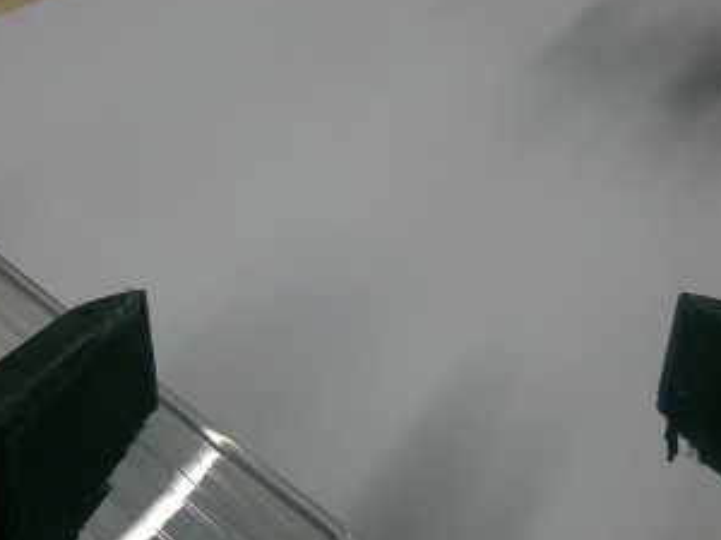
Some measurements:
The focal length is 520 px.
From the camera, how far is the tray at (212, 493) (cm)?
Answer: 15.9 centimeters
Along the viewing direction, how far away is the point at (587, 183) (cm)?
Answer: 25.5 centimeters
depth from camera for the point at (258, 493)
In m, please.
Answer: 0.160 meters
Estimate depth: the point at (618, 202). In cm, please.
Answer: 24.9 centimeters
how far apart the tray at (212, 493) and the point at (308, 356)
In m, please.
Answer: 0.055 meters
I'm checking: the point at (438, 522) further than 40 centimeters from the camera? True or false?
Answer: false
